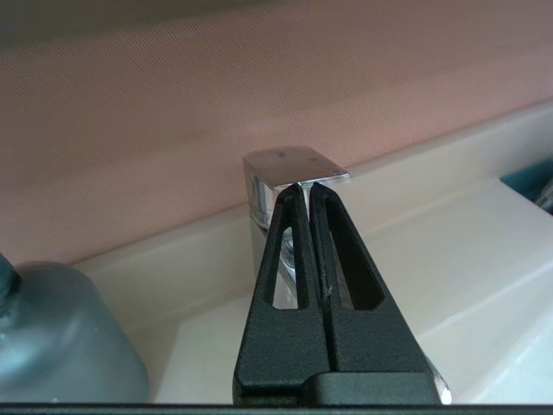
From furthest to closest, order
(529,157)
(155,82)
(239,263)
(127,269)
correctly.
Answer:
(529,157), (239,263), (127,269), (155,82)

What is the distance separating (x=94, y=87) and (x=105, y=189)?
0.069 metres

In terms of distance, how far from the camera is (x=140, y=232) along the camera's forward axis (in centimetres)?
28.3

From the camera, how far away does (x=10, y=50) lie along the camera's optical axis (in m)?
0.185

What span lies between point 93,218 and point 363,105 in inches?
9.18

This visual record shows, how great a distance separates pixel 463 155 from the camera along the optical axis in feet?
1.321

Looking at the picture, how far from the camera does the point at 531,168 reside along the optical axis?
0.472 m

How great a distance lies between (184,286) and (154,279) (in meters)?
0.030

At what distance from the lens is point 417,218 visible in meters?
0.411

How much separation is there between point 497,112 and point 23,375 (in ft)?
1.564

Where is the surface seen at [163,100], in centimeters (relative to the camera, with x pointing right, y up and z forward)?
(-7.2, 6.8, 23.7)

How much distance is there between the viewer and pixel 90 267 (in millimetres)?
272

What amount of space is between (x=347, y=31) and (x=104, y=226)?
0.742 feet

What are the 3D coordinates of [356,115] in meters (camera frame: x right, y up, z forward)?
(0.069, 0.080, 0.324)

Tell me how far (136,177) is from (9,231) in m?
0.086

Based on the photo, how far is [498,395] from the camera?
35.3 centimetres

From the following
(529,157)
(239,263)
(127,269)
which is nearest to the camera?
(127,269)

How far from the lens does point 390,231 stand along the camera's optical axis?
40.0 centimetres

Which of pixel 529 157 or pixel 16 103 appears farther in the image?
pixel 529 157

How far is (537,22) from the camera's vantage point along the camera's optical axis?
0.372 metres

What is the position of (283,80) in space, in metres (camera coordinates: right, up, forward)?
(0.005, 0.092, 0.271)

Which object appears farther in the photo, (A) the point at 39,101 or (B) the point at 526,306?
(B) the point at 526,306

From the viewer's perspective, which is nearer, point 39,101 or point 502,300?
point 39,101
